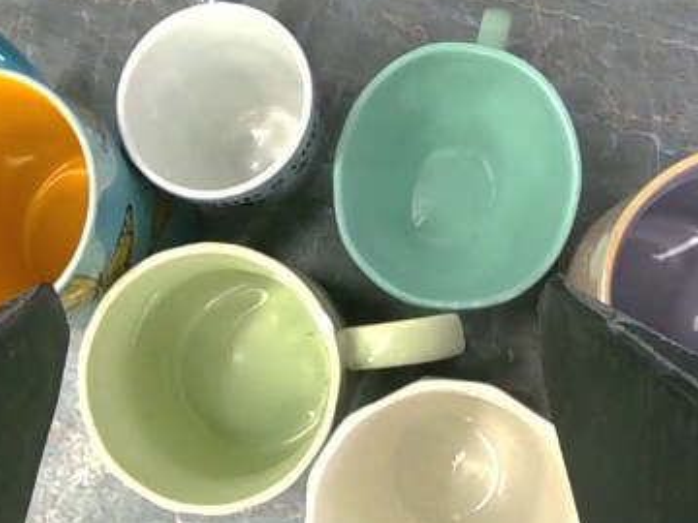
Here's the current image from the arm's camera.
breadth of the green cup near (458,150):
3.5 inches.
